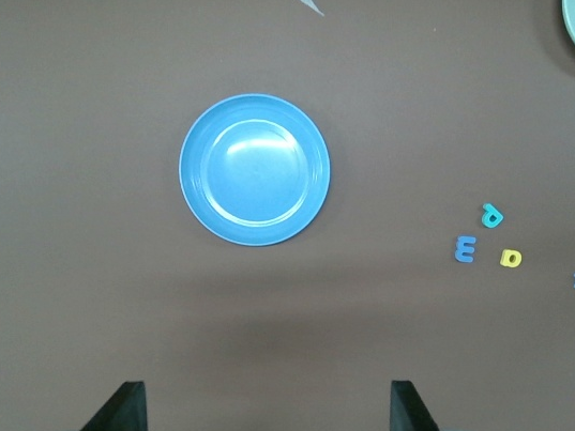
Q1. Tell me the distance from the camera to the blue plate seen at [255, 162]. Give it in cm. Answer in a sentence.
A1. The scene depth at the blue plate seen at [255, 162] is 55.8 centimetres.

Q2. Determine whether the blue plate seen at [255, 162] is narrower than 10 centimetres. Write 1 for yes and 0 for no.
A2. 0

